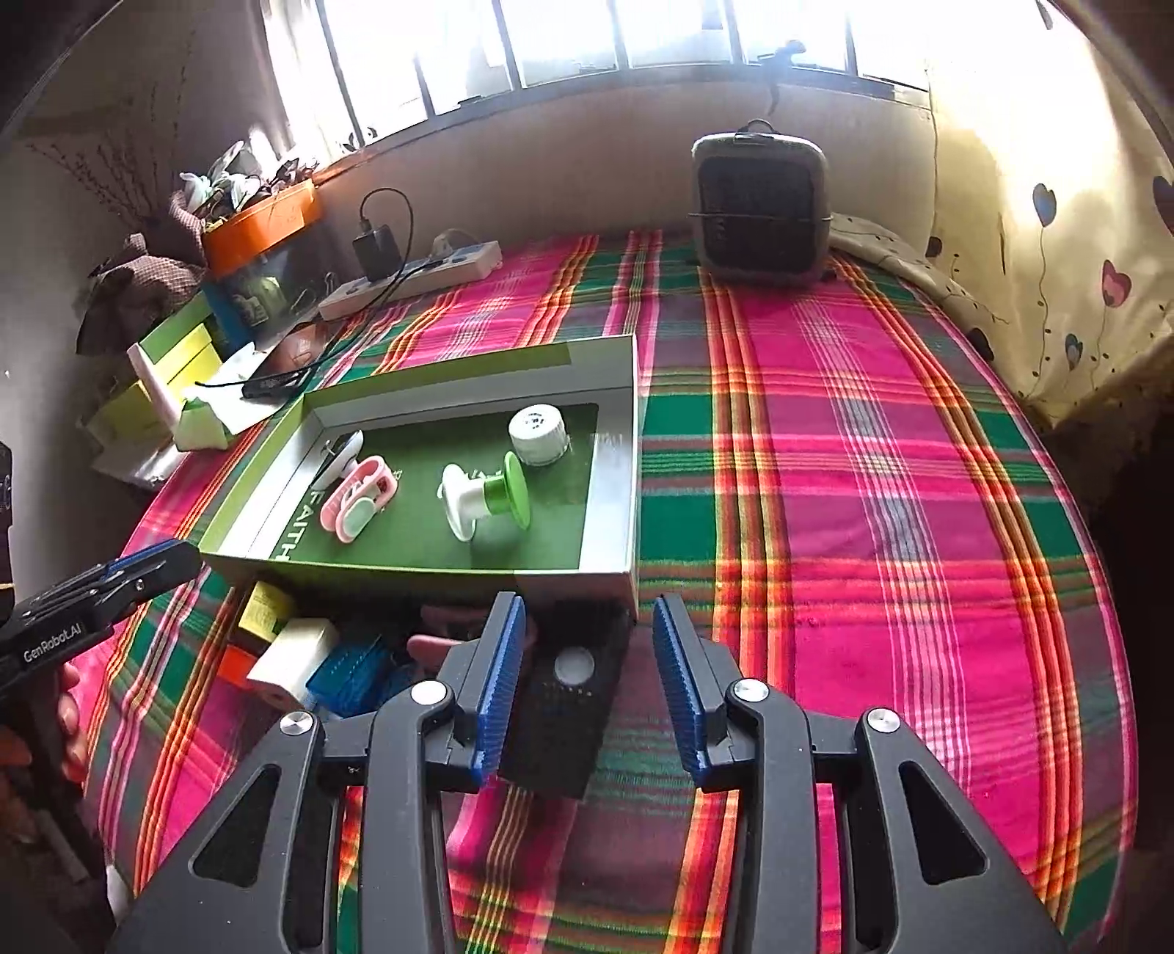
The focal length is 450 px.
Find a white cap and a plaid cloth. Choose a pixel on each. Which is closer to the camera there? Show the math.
White cap: pixel (540, 439), depth ≈ 21.0 cm
Plaid cloth: pixel (853, 508), depth ≈ 17.3 cm
Comparison: 17.3 < 21.0
Closer: plaid cloth
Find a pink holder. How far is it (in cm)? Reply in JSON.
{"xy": [373, 481], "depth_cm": 21.5}
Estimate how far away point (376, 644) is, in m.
0.15
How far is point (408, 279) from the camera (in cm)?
45.8
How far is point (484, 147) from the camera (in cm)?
45.7
